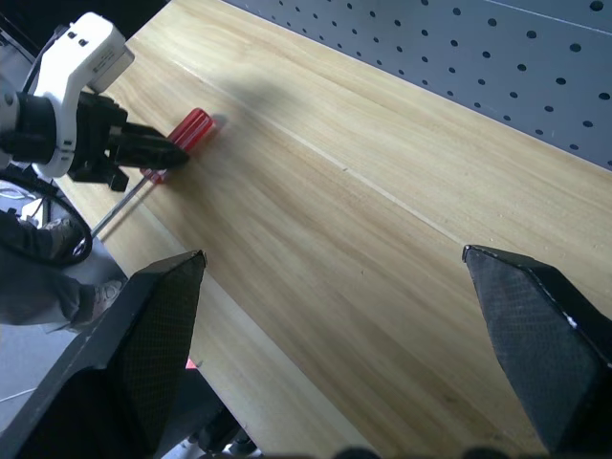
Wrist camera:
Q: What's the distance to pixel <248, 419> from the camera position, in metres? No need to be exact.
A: Somewhere near 0.25 m.
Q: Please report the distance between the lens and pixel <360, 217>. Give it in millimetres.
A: Its depth is about 287 mm.
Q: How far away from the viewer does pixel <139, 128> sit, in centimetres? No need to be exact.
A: I'd say 32 cm.
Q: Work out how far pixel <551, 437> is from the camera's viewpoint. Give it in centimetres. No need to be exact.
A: That's 7 cm.
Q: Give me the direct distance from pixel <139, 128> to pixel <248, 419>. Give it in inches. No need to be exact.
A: Close to 10 in.
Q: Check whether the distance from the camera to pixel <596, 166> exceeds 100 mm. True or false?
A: True.
